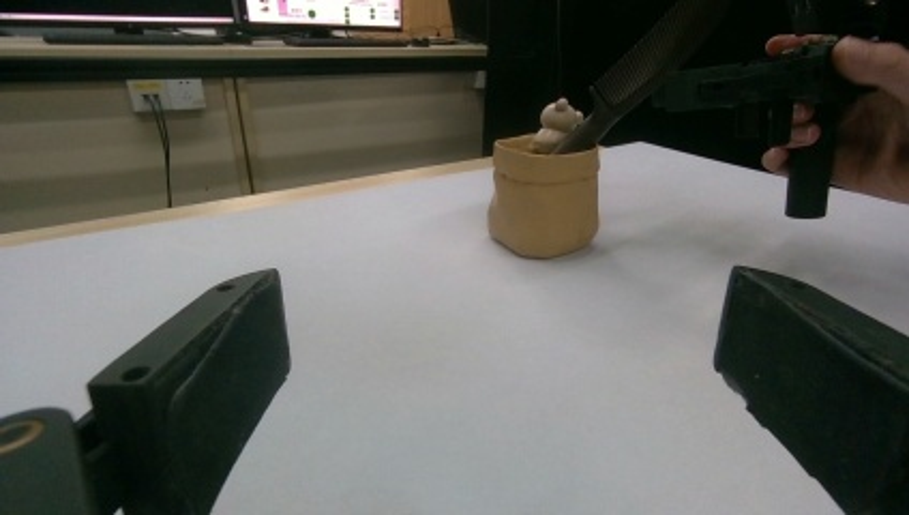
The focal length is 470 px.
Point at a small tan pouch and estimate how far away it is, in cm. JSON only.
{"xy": [543, 207], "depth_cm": 32.1}
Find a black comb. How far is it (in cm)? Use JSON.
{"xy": [674, 37], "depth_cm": 29.1}
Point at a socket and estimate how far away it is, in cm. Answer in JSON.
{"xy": [181, 93], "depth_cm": 123.9}
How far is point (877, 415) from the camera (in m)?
0.059
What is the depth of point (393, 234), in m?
0.373
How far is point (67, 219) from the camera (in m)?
1.220
